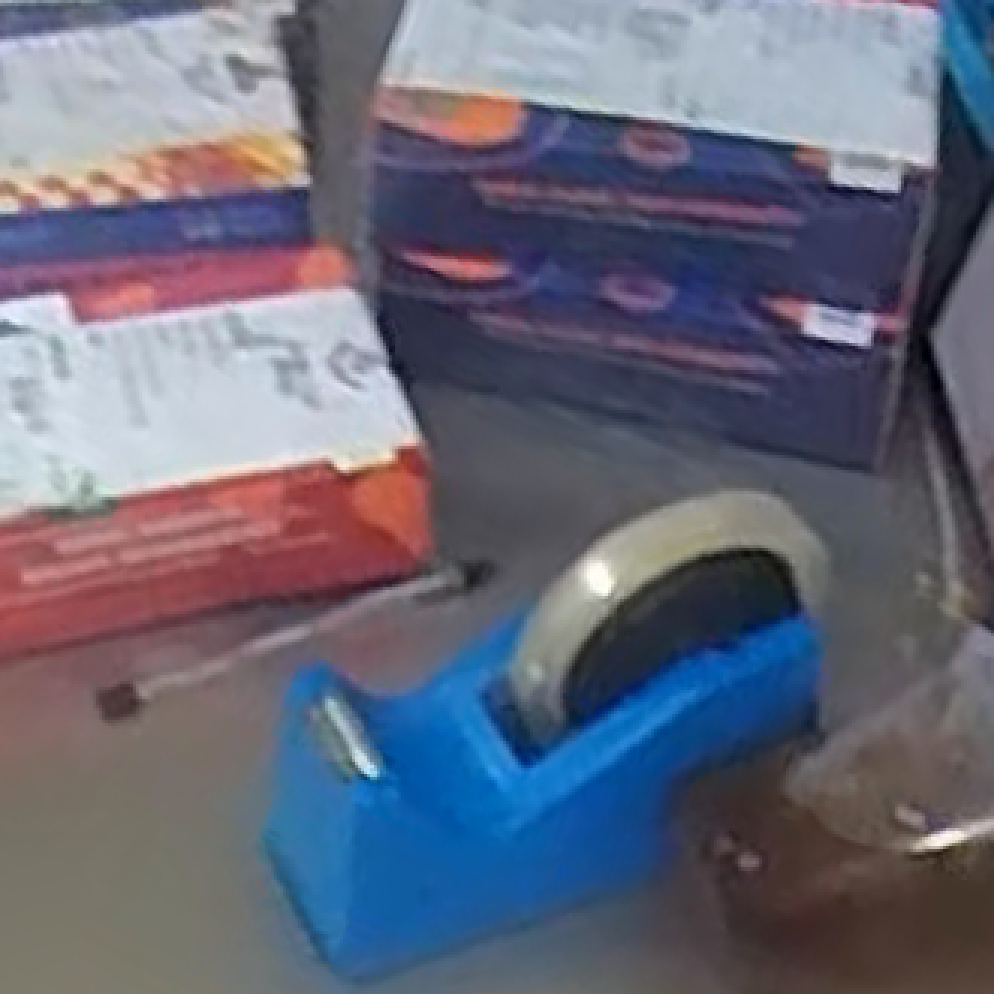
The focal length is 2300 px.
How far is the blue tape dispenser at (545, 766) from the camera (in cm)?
65.0
